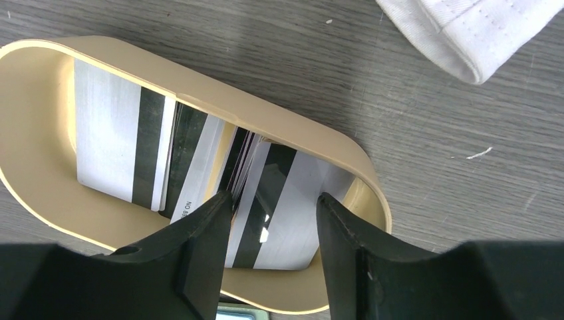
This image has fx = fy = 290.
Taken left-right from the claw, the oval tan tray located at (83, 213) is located eleven centimetres to the left.
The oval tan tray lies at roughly sixteen centimetres from the camera.
